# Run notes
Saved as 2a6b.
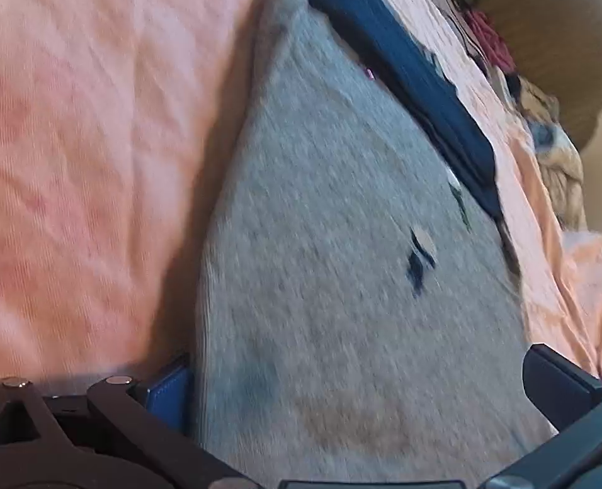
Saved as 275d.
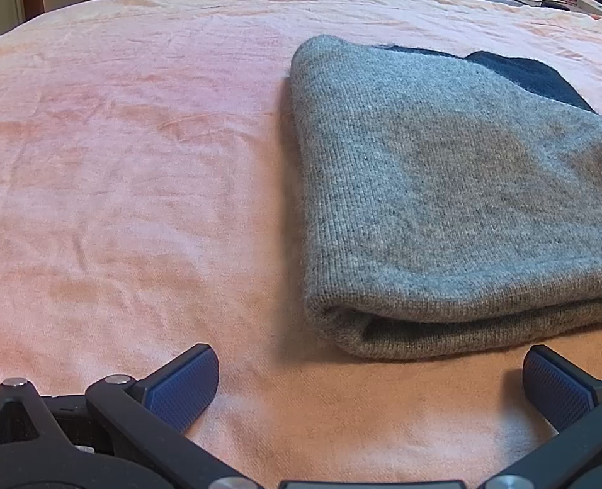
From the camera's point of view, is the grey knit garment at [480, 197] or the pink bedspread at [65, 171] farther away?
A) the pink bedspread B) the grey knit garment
A) the pink bedspread

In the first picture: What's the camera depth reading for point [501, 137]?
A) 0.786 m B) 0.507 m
A) 0.786 m

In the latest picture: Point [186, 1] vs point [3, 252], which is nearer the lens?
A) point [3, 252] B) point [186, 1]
A) point [3, 252]

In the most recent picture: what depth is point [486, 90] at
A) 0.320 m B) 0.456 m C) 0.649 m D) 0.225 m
D) 0.225 m

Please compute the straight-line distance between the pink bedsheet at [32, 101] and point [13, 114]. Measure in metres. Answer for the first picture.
0.008 m.

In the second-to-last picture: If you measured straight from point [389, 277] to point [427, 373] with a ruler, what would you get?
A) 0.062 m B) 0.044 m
A) 0.062 m

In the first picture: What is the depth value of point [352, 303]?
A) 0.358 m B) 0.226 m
B) 0.226 m

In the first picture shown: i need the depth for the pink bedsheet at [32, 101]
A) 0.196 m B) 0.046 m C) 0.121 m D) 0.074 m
C) 0.121 m

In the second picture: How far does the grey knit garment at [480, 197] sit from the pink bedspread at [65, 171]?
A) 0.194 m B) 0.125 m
A) 0.194 m

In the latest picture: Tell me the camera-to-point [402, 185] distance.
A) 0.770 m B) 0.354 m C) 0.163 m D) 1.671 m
C) 0.163 m

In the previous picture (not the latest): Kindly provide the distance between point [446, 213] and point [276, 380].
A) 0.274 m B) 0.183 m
A) 0.274 m

